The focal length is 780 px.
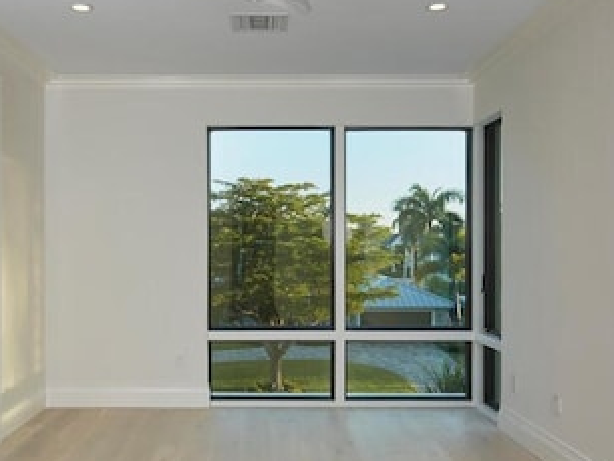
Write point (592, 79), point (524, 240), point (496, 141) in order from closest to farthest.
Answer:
point (592, 79), point (524, 240), point (496, 141)

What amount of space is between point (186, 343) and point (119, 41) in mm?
2353

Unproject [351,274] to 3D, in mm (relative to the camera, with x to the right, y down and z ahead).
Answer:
(350, 369, 6361)

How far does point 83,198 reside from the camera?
6.20m

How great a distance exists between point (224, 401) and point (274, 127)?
2.23 meters

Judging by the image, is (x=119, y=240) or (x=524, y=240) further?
(x=119, y=240)

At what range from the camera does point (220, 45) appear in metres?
5.25

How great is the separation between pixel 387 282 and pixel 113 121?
2526 millimetres

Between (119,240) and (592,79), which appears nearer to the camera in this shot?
(592,79)

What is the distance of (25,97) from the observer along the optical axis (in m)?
5.62

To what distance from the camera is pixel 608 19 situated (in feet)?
12.9

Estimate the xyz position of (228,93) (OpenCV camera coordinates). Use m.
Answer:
(-0.63, -1.06, 6.32)

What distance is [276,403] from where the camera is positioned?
20.5 feet

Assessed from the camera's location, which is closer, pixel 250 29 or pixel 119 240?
pixel 250 29

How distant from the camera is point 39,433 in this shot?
5099 millimetres

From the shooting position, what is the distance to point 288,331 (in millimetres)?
6291

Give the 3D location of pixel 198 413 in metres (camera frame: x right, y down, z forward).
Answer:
(-0.84, 1.41, 5.88)

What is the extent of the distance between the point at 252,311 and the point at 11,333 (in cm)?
193

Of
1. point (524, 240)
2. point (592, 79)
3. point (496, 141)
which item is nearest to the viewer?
point (592, 79)

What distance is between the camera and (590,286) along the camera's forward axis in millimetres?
4015

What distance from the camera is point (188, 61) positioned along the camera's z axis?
5684 mm

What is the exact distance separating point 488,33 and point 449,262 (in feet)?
6.40

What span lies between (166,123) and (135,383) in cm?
207
